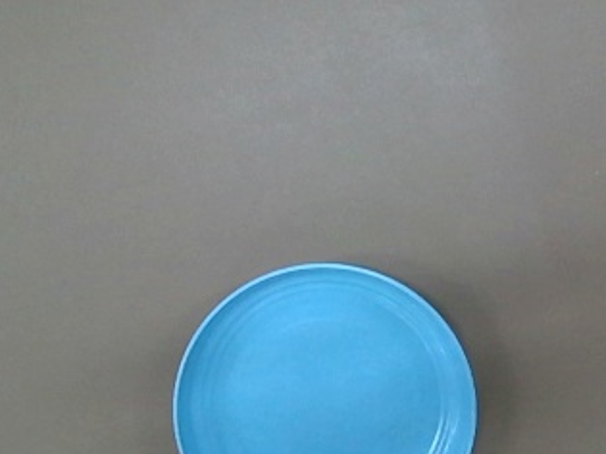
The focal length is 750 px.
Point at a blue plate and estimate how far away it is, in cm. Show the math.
Position in the image: (326, 408)
Edge pixels: (174, 410), (476, 410)
Apparent span = 476 − 174 = 302 px
Physical span ≈ 19.9 cm
Distance from the camera = focal length × physical span ÷ apparent span = 750 × 19.9 ÷ 302 = 49.4 cm
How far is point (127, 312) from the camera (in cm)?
50.6
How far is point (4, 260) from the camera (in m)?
0.503
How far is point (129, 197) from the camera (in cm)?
50.0
